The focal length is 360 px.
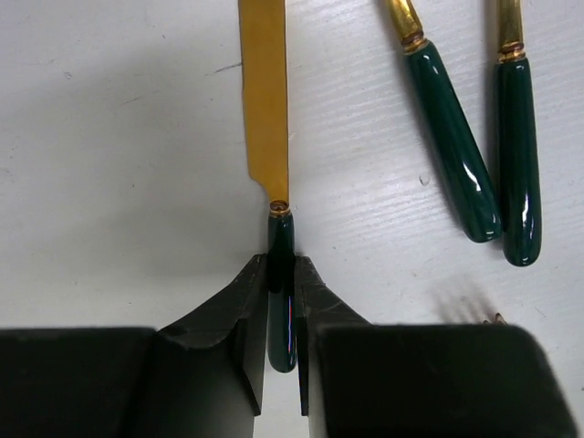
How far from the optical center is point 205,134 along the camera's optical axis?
4.90 inches

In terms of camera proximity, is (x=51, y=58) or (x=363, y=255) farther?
(x=363, y=255)

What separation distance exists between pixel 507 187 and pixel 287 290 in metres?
0.093

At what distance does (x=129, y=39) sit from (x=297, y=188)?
0.073 metres

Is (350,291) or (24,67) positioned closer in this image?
(24,67)

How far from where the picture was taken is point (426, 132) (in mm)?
128

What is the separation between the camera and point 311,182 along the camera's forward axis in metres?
0.135

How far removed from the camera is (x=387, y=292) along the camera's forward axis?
161 mm

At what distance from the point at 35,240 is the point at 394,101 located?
0.146 meters

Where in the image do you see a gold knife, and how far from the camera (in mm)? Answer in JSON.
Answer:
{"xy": [265, 101], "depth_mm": 119}

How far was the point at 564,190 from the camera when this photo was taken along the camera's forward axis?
0.143 m

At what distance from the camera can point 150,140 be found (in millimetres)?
124

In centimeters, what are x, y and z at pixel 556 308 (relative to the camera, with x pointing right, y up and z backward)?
(12.7, -4.1, -17.2)

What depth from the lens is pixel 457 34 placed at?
0.114 meters

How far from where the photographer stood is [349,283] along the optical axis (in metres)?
0.157

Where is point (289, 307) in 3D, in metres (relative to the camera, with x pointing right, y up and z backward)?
(-0.002, -0.035, -0.151)

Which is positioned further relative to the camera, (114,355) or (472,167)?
(472,167)

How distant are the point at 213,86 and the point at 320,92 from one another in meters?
0.036
